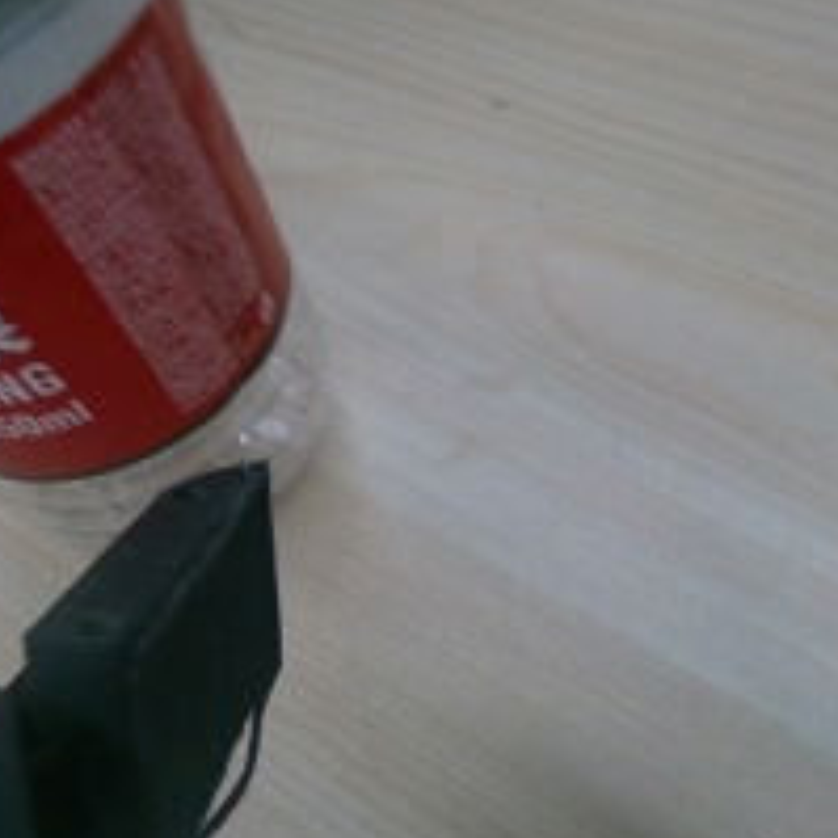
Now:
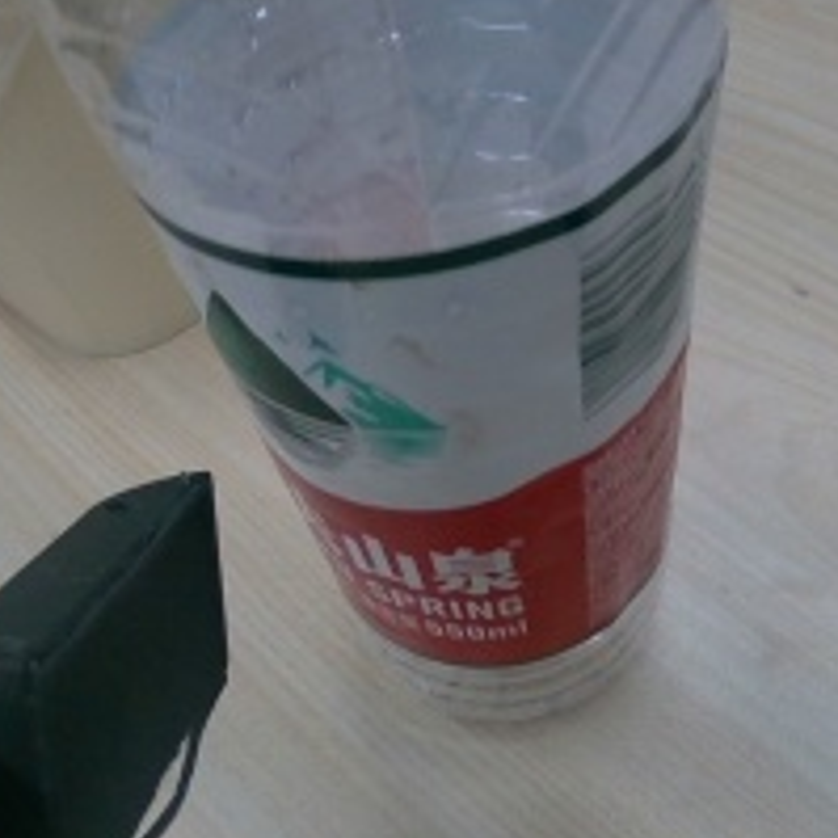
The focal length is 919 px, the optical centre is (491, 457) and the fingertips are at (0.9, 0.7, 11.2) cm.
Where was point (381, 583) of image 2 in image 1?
out of view
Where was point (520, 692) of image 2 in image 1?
[135, 509]
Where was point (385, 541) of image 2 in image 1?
out of view
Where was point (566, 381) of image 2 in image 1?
out of view
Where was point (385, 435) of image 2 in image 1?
out of view
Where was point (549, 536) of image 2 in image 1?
[25, 269]
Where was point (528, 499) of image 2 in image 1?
out of view
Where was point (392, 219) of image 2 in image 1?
out of view
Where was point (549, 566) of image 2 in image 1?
[56, 316]
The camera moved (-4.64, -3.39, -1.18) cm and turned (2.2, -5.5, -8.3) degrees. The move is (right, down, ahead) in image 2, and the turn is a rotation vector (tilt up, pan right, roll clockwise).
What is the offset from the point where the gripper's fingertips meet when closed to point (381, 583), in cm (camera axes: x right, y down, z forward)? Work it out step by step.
Match in image 1: out of view, so can't triangulate
Estimated depth ≈ 13.0 cm
Right of the camera = (x − centre x) × depth / focal length = (381 − 491) × 13.0 / 919 = -1.6 cm
Down from the camera = (y − centre y) × depth / focal length = (583 − 457) × 13.0 / 919 = 1.8 cm
From the fingertips = (right, down, depth) − fingertips = (-1.6, 1.8, 13.0) − (0.9, 0.7, 11.2) = (-2.5, 1.1, 1.8) cm
Is that point where the fingertips would close? maybe
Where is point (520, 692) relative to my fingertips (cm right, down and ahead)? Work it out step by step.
Match in image 1: (135, 509)
Lens distortion: small
Corrected for the turn = (135, 509) rotated by (-2.2, 5.5, 8.3) degrees = (226, 498)
Shift in x = 226 − 520 = -294 px
Pixels from centre = 226 − 491 = -265 px
Depth = (focal length × move right − pixels from centre × move ahead) / shift = (919 × (-4.64) − (-265) × (-1.18)) / (-294) = (-4264.16 − 312.7) / (-294) = -4576.86 / (-294) = 15.6 cm
Right of the camera = (x − centre x) × depth / focal length = (520 − 491) × 15.6 / 919 = 0.5 cm
Down from the camera = (y − centre y) × depth / focal length = (692 − 457) × 15.6 / 919 = 4.0 cm
From the fingertips = (right, down, depth) − fingertips = (0.5, 4.0, 15.6) − (0.9, 0.7, 11.2) = (-0.4, 3.3, 4.4) cm
Is that point where the fingertips would close? no
